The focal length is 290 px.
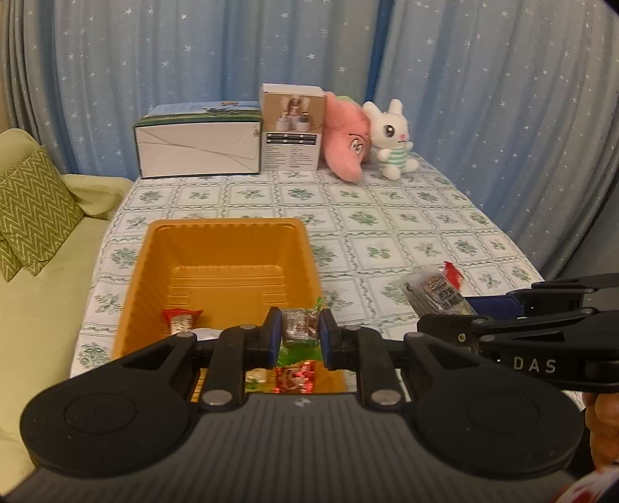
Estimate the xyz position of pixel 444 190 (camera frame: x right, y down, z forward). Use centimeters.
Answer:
(37.0, -14.2, 67.7)

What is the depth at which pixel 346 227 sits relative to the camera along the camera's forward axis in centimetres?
50.5

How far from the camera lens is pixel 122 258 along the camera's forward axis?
0.385 metres

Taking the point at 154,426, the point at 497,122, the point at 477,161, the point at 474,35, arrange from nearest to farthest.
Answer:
the point at 154,426 → the point at 474,35 → the point at 497,122 → the point at 477,161

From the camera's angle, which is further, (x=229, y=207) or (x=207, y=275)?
(x=229, y=207)

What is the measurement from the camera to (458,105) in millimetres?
789

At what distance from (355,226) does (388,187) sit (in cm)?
20.1

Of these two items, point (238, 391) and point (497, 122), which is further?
point (497, 122)

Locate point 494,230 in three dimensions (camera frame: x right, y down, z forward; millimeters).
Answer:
(446, -32, 564)

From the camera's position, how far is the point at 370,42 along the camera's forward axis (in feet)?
2.097

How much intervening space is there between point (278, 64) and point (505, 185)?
0.982 m

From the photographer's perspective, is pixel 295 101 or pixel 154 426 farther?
pixel 295 101

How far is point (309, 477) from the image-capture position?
38mm

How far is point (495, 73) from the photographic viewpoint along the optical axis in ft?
2.224

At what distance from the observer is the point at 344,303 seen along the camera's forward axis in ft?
1.254

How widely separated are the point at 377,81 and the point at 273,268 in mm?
653

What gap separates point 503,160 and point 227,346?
3.792 ft

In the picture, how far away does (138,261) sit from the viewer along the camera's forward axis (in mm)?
307

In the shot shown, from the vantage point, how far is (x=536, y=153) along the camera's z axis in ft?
2.753

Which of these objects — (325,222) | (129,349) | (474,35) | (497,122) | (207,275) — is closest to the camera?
(129,349)

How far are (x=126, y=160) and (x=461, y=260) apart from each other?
1.214m

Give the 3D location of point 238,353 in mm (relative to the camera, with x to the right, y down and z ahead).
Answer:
(-19, 33, 81)

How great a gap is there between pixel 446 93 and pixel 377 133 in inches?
16.60
